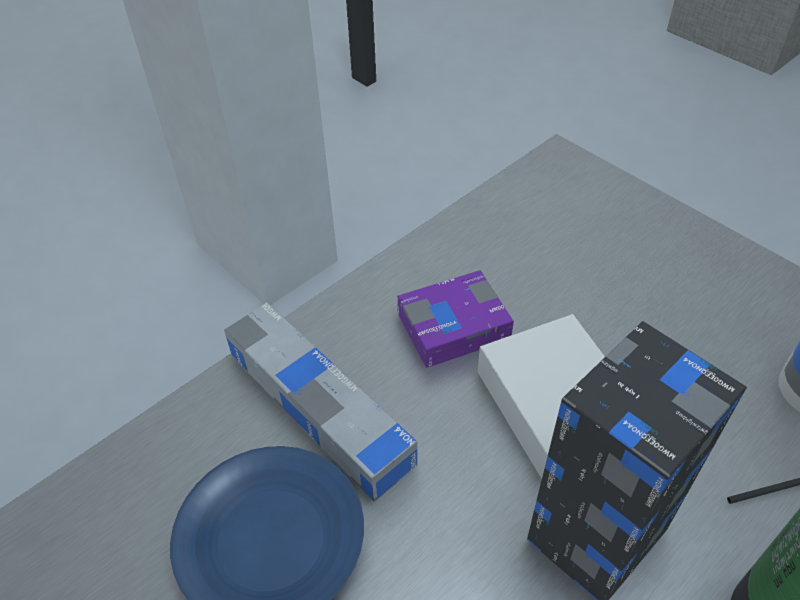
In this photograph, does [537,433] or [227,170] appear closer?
[537,433]

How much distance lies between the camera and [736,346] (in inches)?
26.94

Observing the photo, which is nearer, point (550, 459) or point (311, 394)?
point (550, 459)

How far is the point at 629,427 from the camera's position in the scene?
41.4 cm

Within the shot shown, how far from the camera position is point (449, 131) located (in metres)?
2.44

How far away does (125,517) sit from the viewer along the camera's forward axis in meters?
0.59

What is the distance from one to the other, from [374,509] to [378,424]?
0.213 ft

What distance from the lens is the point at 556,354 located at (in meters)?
0.64

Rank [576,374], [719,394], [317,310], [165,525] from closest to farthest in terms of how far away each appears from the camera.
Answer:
[719,394]
[165,525]
[576,374]
[317,310]

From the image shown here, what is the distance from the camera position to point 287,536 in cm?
57.0

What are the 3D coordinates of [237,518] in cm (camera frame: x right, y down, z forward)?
(-12.4, 16.6, 58.0)

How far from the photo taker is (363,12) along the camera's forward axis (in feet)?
7.90

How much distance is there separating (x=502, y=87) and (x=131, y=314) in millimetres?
1437

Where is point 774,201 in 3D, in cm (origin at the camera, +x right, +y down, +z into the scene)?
(107.4, -28.3, 218.9)

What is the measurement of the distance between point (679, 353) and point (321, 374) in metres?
0.29

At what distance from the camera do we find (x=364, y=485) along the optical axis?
586mm

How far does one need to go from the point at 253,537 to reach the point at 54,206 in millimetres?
1946
